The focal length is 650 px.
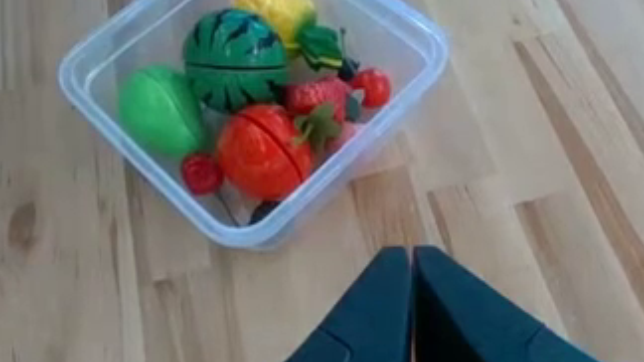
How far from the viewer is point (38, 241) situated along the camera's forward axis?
39.5cm

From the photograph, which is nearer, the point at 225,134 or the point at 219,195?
the point at 225,134

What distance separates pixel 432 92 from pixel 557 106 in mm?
79

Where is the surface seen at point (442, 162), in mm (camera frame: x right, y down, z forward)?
(74, -12, 395)

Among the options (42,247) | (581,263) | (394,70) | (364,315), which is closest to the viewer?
(364,315)

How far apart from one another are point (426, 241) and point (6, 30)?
0.332 m

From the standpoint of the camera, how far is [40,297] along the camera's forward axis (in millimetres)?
380

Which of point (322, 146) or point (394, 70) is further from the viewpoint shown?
point (394, 70)

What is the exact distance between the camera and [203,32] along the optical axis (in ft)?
1.237

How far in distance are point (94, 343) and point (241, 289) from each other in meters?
0.085

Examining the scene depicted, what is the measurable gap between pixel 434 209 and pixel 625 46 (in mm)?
175

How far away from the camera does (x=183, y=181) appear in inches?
15.77

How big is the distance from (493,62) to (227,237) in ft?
0.692

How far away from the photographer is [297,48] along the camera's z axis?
0.395m

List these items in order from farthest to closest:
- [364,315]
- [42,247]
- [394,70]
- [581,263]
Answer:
[394,70], [42,247], [581,263], [364,315]

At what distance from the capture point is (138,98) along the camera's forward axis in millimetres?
384

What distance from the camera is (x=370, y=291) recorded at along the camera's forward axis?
87 millimetres

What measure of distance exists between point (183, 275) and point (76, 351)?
0.069 metres

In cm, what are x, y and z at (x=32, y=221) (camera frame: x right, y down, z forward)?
(-17.4, 2.4, 40.2)

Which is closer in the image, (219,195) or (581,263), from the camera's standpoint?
(581,263)

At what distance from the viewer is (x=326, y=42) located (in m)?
0.391

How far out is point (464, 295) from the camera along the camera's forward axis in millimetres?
86

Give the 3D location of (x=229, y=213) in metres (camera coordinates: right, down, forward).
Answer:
(-0.054, 0.019, 0.391)
